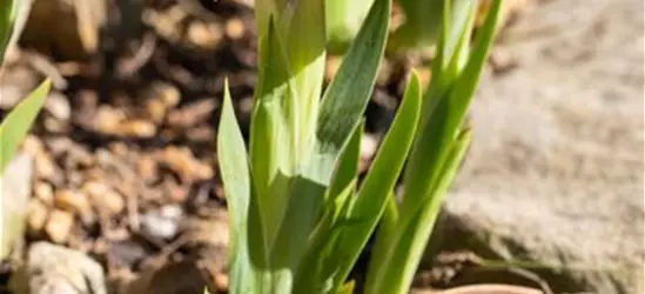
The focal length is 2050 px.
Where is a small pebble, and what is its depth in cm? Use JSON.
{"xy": [186, 164], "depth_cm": 91.8}
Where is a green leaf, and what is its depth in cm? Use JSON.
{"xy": [347, 164], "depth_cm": 69.6}
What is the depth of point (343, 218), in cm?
67.5
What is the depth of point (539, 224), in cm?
83.4
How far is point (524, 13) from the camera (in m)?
1.10
